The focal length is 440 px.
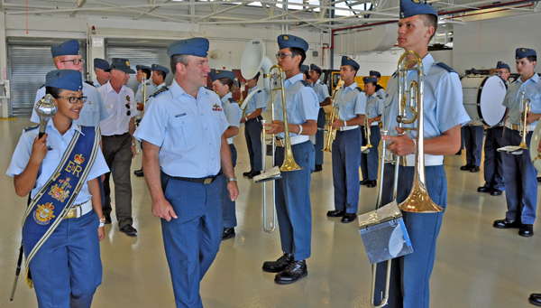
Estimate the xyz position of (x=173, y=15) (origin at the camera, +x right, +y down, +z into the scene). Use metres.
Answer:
(-3.86, -5.49, 17.47)

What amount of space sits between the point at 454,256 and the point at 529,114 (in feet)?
6.78

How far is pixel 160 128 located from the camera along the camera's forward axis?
2.56m

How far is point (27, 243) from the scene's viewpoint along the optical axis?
226cm

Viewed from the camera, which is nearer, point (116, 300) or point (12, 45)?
point (116, 300)

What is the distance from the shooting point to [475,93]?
232 inches

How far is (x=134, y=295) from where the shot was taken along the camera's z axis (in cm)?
344

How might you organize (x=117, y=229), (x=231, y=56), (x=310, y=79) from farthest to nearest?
(x=231, y=56)
(x=310, y=79)
(x=117, y=229)

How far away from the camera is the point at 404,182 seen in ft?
7.69

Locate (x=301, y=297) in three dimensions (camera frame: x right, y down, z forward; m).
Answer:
(0.24, 1.12, 3.42)

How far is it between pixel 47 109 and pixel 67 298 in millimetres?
1007

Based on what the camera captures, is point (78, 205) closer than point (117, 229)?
Yes

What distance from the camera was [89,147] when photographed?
2.40 meters

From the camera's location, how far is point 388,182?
2.47 meters

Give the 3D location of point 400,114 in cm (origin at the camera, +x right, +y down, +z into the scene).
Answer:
(67, -20, 225)

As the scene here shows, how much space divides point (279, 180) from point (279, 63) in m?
0.98

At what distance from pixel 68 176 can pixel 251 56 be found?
2.34 m

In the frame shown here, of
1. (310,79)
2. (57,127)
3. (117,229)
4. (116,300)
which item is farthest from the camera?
(310,79)

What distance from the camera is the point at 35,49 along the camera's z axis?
18.0m

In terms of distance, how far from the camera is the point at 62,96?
2314 mm

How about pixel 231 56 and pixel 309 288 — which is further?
pixel 231 56

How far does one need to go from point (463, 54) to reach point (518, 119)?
42.0 ft

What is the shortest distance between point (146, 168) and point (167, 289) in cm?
143
